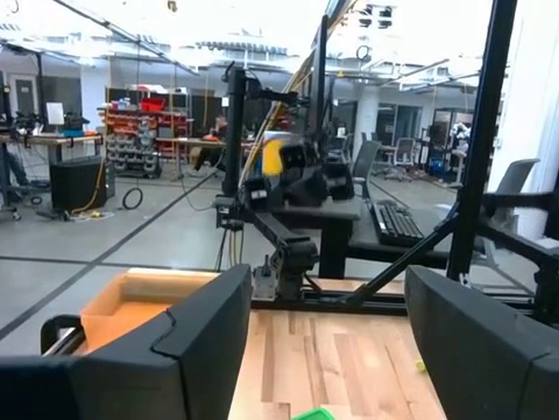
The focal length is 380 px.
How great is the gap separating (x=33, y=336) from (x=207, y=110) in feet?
10.619

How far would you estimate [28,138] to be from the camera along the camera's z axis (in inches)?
146.82

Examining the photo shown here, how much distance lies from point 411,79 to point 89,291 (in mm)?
4184

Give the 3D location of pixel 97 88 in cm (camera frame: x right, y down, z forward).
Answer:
(-224.9, -150.4, 474.3)

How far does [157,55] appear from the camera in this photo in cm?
457.7

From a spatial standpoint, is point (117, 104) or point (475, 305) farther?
point (117, 104)

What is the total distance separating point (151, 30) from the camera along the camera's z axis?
4419mm

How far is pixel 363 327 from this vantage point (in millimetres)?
683

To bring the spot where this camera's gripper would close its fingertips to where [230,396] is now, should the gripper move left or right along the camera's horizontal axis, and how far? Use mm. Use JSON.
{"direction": "left", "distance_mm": 26}

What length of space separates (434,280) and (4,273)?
3.148 meters

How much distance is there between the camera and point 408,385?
0.544m

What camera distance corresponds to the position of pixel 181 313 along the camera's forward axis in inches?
2.96

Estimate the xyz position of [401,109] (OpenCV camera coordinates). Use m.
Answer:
(1.559, -1.287, 4.771)

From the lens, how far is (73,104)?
15.686ft

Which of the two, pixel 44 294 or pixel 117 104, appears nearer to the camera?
pixel 44 294

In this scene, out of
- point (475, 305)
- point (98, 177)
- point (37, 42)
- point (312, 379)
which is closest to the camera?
point (475, 305)

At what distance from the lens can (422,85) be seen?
4632 mm

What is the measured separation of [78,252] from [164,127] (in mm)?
2096

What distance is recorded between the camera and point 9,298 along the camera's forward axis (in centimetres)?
230.9

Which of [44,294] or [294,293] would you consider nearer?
[294,293]

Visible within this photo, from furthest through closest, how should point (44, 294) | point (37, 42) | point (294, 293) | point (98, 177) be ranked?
point (37, 42) > point (98, 177) > point (44, 294) > point (294, 293)

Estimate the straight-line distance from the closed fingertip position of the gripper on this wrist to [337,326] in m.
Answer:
0.609

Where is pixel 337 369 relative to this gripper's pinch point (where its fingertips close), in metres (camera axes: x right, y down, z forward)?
(0.074, 0.223, 0.461)

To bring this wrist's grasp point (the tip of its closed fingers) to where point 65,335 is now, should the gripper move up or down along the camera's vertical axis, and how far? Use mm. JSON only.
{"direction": "down", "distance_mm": 183}

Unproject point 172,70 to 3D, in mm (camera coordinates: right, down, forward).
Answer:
(-1294, -1695, 4653)

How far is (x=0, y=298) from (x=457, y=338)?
112.12 inches

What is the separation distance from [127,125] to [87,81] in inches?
32.98
